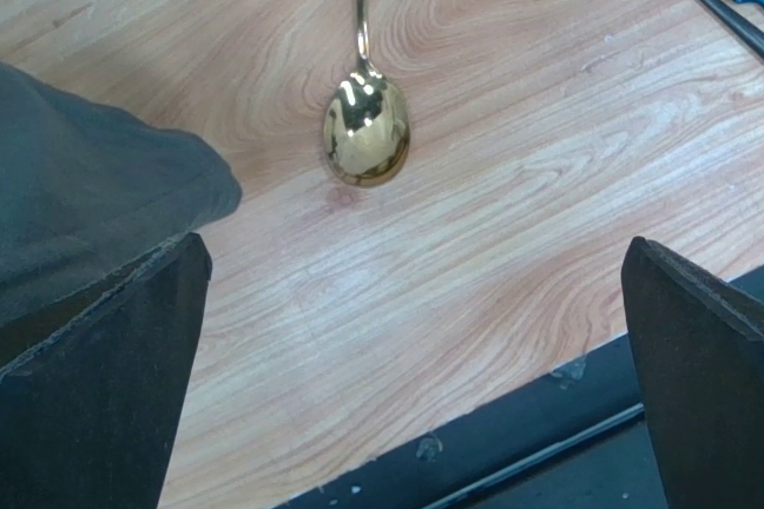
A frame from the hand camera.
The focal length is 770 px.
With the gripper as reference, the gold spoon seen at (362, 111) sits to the left.
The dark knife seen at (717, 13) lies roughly 25.5 cm from the fingertips.
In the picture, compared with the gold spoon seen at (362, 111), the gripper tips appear lower.
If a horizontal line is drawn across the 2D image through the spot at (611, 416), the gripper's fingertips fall above it.
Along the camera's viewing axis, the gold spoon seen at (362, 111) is 33.9 cm out.
